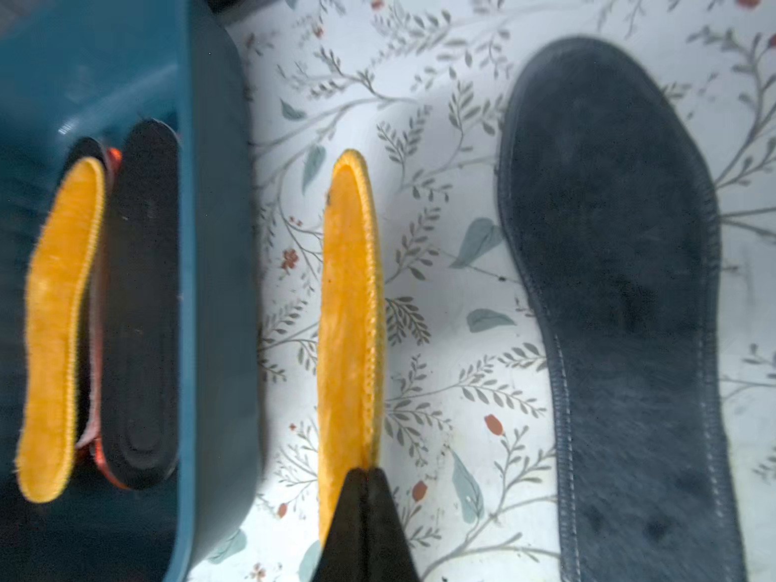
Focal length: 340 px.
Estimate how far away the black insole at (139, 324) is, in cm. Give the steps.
True span ≈ 24.0 cm
Edges: (138, 488), (142, 122)
Apparent span = √((142 - 138)² + (488 - 122)²) = 366 px
Distance = focal length · true span / apparent span = 340 · 24.0 / 366 = 22.3 cm
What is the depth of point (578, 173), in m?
0.165
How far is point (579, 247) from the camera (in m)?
0.160
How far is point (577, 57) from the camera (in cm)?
17.4
